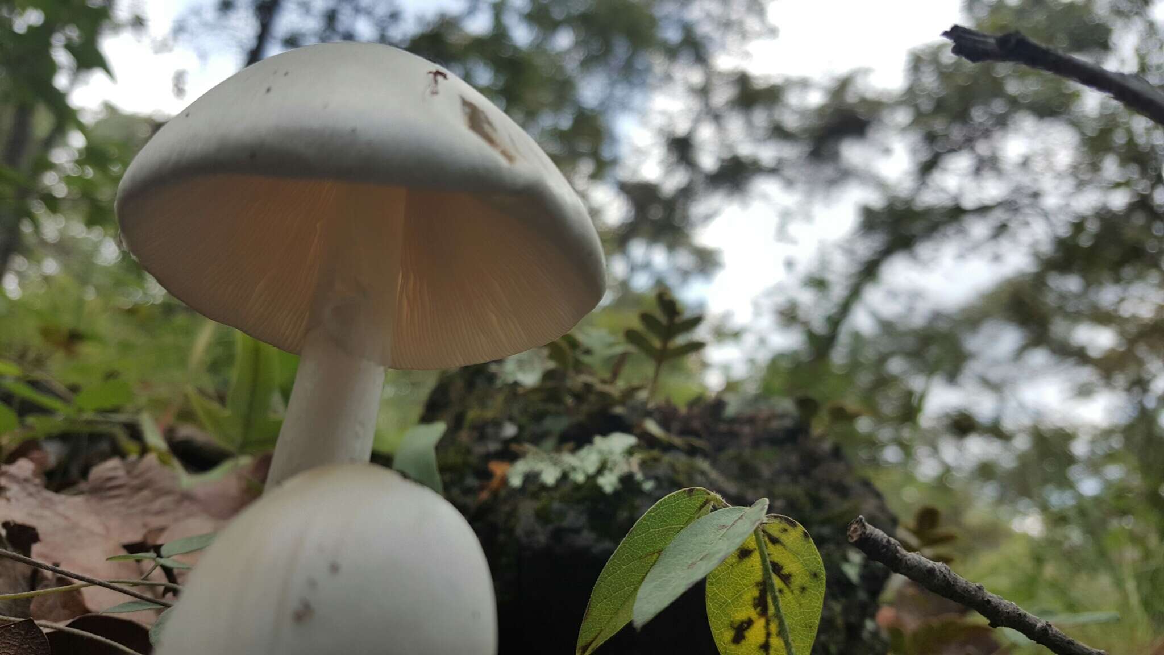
how wide is the mushroom stem located at (327, 409), more than 4.2 cm? (Y/N) -> N.
how wide is the yellow leaf with black spots located at (768, 592), more than 3.1 cm? (Y/N) -> N.
From where this photo was taken, how far away is the mushroom stem located at (327, 409)? Report lengths in centimeters. -> 14.7 cm.
Estimate the distance that separates the yellow leaf with black spots located at (768, 592) and the mushroom stem located at (327, 409). Report lengths in centimeters. -> 8.8 cm.
